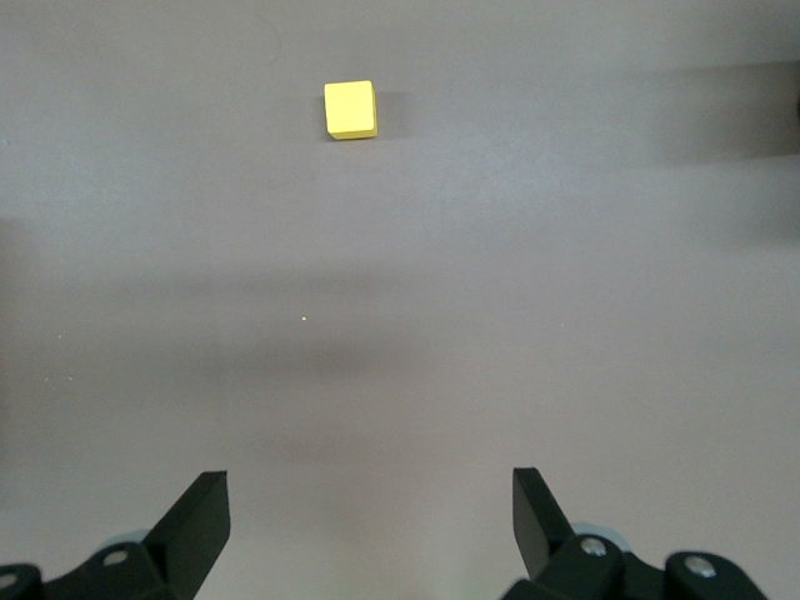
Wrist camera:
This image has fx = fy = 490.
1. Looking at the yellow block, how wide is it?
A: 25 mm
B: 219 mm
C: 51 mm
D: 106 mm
C: 51 mm
